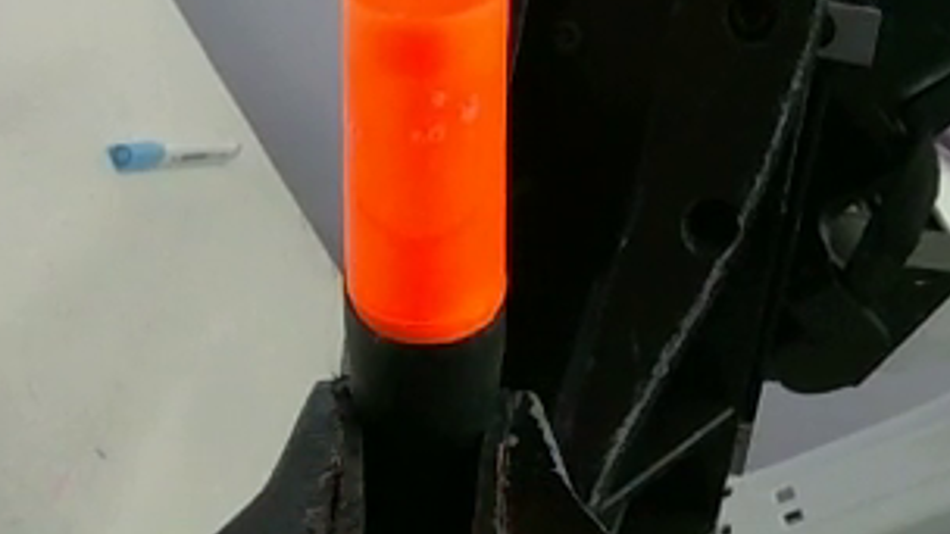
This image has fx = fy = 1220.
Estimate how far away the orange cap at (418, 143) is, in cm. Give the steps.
Physical size ≈ 1.5 cm
Edges: (345, 143), (504, 143)
Size in pixels = 504 - 345 = 159 px
Distance from the camera = focal length × physical size / size in pixels = 1220 × 1.5 / 159 = 11.5 cm
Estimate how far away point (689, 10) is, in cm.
18.8
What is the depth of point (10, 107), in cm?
50.0
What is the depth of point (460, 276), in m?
0.119
